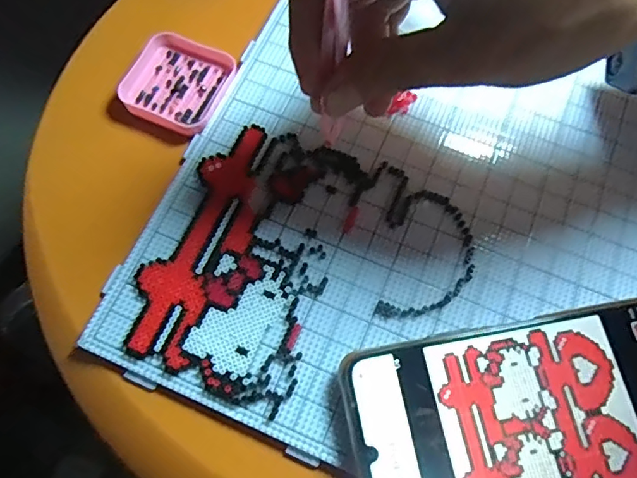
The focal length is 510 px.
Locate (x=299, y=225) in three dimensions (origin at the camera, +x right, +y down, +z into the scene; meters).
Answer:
(-0.009, -0.006, 0.239)

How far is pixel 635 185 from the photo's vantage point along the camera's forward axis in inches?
9.77

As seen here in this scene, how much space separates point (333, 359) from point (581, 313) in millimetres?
107

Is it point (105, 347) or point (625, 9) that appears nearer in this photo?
point (625, 9)

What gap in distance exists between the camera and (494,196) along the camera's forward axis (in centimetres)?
24.5

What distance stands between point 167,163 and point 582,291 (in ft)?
0.684

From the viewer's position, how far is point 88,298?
22.9 cm

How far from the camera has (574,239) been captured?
0.783ft

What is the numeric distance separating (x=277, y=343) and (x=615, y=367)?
0.140 metres

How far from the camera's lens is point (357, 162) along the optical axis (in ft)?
0.820

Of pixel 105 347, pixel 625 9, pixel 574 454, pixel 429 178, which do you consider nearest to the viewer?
pixel 625 9

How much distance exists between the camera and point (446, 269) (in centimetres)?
23.4

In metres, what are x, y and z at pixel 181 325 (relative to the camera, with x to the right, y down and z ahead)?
(-0.060, 0.038, 0.221)

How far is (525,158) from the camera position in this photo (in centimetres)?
25.4

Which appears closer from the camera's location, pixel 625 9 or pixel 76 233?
pixel 625 9

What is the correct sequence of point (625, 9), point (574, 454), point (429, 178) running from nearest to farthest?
point (625, 9) < point (574, 454) < point (429, 178)

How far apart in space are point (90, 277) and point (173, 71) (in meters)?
0.119

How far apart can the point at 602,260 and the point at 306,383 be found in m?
0.148

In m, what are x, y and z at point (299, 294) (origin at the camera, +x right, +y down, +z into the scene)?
(-0.008, 0.025, 0.227)

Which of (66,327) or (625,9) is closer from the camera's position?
(625,9)

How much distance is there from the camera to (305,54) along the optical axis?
189 mm

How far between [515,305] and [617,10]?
0.407 feet

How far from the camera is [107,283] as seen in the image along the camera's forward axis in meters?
0.231
